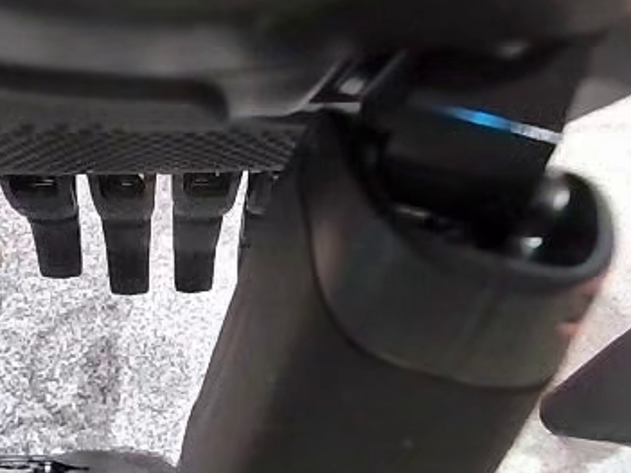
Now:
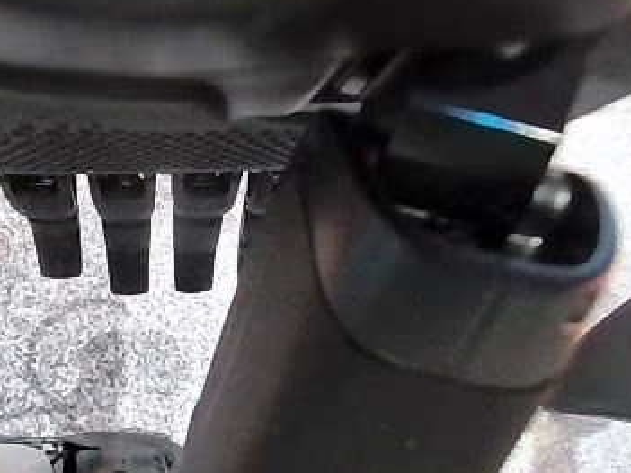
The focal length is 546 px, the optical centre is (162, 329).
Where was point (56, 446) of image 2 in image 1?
[43, 466]
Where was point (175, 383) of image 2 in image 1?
[169, 401]
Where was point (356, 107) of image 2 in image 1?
on the gripper
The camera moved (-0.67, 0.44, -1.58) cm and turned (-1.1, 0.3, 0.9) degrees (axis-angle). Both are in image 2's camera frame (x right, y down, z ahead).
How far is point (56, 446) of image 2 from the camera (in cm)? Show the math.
Match in image 1: (43, 466)
Lens distortion: small
Corrected for the turn = (43, 466) rotated by (1.1, -0.3, -0.9) degrees = (43, 457)
Disparity in x = 43 - 56 = -13 px
Pixels from centre = 43 - 162 = -119 px
Depth = (focal length * move right - pixels from centre * move ahead) / disparity = (546 * (-0.67) - (-119) * (-1.58)) / (-13) = (-365.82 - 188.02) / (-13) = -553.84 / (-13) = 42.6 cm
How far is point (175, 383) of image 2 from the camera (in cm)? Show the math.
Match in image 1: (169, 401)
Lens distortion: small
Corrected for the turn = (169, 401) rotated by (1.1, -0.3, -0.9) degrees = (167, 390)
Disparity in x = 167 - 175 = -8 px, too small to triangulate
Estimated depth ≈ 49.3 cm
